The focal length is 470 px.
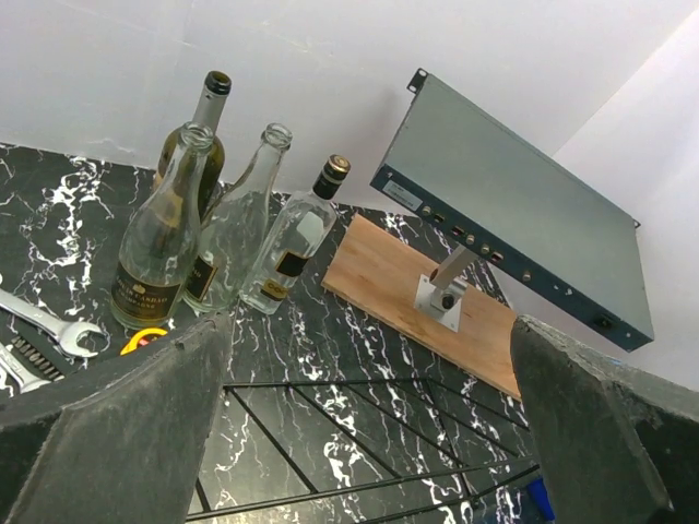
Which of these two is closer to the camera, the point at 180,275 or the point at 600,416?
the point at 600,416

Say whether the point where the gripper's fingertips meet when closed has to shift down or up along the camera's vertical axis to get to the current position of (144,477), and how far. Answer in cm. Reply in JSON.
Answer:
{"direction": "down", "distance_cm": 2.5}

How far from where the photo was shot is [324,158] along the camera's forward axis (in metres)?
0.892

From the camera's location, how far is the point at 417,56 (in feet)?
2.546

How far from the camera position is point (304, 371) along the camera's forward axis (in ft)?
2.274

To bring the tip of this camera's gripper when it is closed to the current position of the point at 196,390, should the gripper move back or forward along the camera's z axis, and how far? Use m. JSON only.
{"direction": "back", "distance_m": 0.024}

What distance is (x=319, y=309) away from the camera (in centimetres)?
78.1

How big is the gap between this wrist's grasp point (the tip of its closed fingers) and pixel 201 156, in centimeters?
36.2

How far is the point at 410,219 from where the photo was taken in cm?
107.9

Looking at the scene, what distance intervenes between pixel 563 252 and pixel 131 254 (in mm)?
545

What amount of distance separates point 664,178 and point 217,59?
0.784m

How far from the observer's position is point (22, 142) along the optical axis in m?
0.716

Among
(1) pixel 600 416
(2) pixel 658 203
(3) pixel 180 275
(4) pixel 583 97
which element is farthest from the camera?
(4) pixel 583 97

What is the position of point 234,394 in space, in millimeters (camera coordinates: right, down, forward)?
(-149, 173, 621)

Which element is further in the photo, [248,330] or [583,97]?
[583,97]

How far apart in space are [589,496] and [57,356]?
599 millimetres

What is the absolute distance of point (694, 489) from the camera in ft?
0.201

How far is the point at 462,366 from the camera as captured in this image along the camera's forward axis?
843 mm

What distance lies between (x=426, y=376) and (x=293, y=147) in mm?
464

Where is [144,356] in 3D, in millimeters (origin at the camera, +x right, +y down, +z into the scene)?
(-44, 21, 105)

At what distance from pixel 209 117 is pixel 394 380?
476 mm

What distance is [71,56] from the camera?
0.643 metres

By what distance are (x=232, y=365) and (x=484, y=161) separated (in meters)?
0.457

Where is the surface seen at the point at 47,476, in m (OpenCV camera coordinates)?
(-0.043, 0.031, 0.070)

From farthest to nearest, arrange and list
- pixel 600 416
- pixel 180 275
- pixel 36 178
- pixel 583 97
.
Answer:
pixel 583 97
pixel 36 178
pixel 180 275
pixel 600 416

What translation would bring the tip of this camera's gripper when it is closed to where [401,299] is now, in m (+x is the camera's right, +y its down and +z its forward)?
(0.091, 0.051, 0.722)

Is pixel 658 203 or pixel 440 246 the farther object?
pixel 440 246
